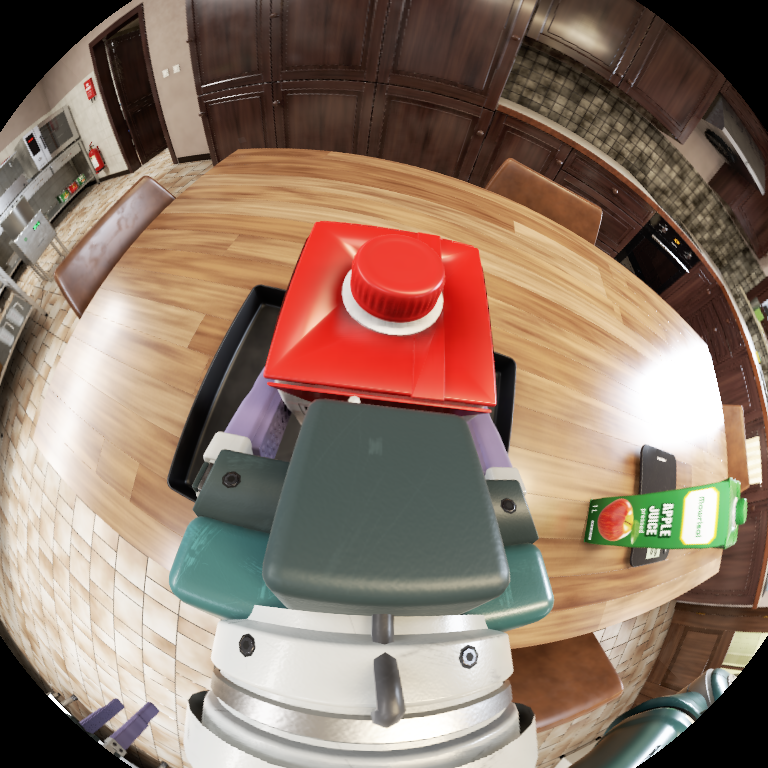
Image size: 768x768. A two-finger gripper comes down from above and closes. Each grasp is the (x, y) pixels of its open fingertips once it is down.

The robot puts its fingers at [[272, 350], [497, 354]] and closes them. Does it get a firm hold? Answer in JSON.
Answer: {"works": false, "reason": "slips"}

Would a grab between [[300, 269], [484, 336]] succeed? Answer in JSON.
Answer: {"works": true}

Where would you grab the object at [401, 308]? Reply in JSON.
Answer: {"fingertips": [[317, 273], [469, 308]]}

